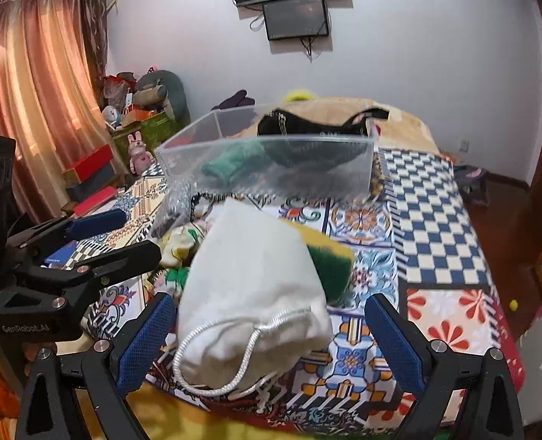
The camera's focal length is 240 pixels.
> How far away does the spot at pixel <160, 47> sit from the point where this was shot? Measure in centimetres.
138.4cm
> How far away does the spot at pixel <327, 141> sit from the point where this was shot? Measure in centimetres.
20.2cm
> How far away does the spot at pixel <215, 422> sit from the point where this was shot? Measure in centimetres.
10.7cm
> How far away does the spot at pixel <281, 238> sit from the point where this was shot? Measure in centimetres.
13.6cm
> How far away does the spot at pixel <101, 166> sit from the point where this was shot? Measure in centimetres.
98.0cm
> How far away does the spot at pixel <94, 88> sit from the point where this was shot? Measure in centimetres.
137.7cm
